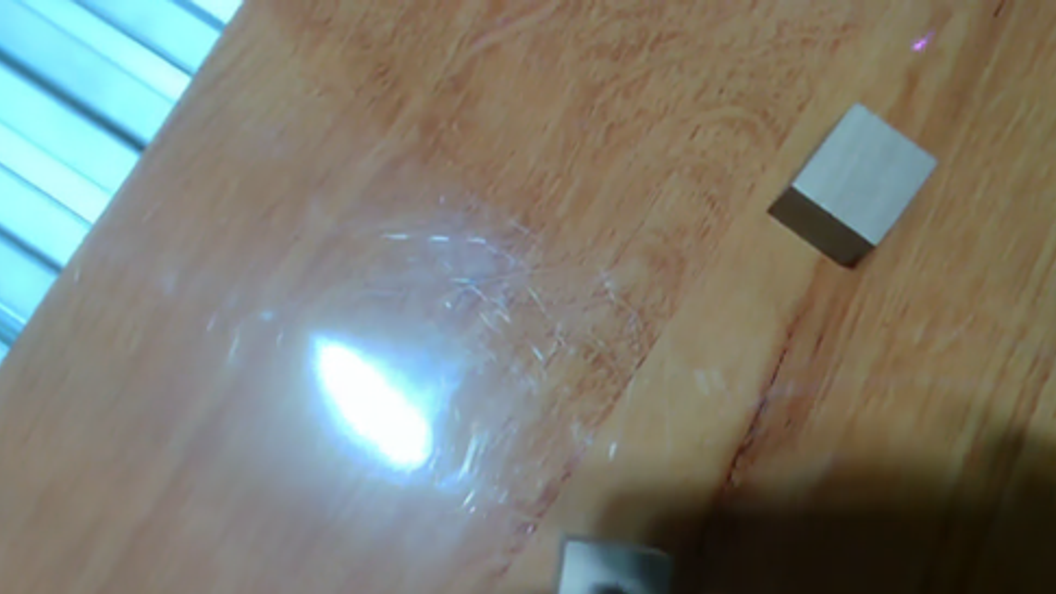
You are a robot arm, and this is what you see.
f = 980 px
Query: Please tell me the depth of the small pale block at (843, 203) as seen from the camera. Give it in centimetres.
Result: ~27.6 cm
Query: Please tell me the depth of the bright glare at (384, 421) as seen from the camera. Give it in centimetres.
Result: ~30.4 cm
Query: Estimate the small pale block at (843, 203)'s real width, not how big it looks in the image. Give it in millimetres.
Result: ~39 mm
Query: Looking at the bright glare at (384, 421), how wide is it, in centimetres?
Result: ~1.9 cm
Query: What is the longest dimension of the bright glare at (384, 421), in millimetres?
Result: ~47 mm
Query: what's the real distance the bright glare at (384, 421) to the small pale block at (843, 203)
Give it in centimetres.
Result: ~14.8 cm
